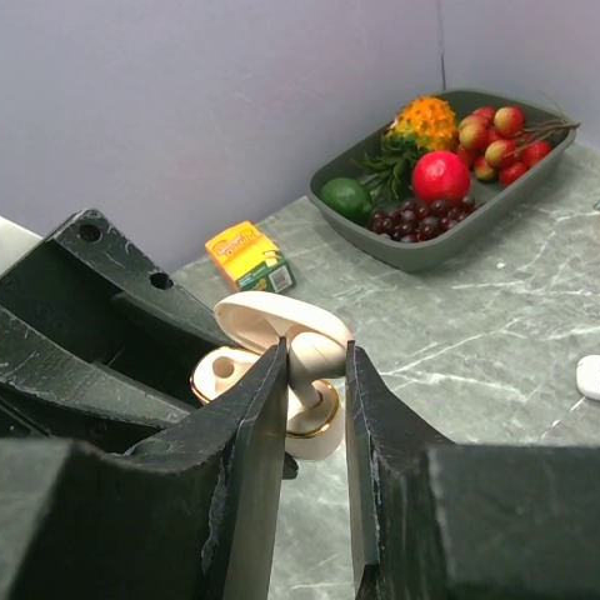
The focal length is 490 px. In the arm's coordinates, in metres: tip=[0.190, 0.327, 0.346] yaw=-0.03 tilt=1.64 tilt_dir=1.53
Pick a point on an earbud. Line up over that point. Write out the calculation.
Earbud: pixel (318, 356)
Where the gripper would land: (316, 358)
Offset right in the picture ≈ 0.000 m
Offset up in the picture ≈ 0.000 m
Picture right, in the arm's axes = (cos(yaw), sin(yaw)) = (cos(-0.03), sin(-0.03)) = (1.000, -0.030)
Picture up, in the arm's axes = (-sin(yaw), cos(yaw)) = (0.030, 1.000)
Move = offset right × picture right + offset up × picture up = 0.000 × (1.000, -0.030) + 0.000 × (0.030, 1.000) = (0.000, 0.000) m
Target = tip + move = (0.190, 0.327) + (0.000, 0.000) = (0.190, 0.327) m
Distance to move = √(0.000² + 0.000²) = 0.000 m
Lined up to begin with (within 0.02 m)? 0.000 < 0.02, so yes
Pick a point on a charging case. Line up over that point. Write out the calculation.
Charging case: pixel (254, 318)
Where the gripper would land: (316, 358)
Offset right in the picture ≈ -0.023 m
Offset up in the picture ≈ 0.019 m
Picture right, in the arm's axes = (cos(yaw), sin(yaw)) = (cos(-0.03), sin(-0.03)) = (1.000, -0.030)
Picture up, in the arm's axes = (-sin(yaw), cos(yaw)) = (0.030, 1.000)
Move = offset right × picture right + offset up × picture up = -0.023 × (1.000, -0.030) + 0.019 × (0.030, 1.000) = (-0.022, 0.020) m
Target = tip + move = (0.190, 0.327) + (-0.022, 0.020) = (0.168, 0.347) m
Distance to move = √((-0.022)² + 0.020²) = 0.030 m
Lined up to begin with (within 0.02 m)? 0.030 ≥ 0.02, so no
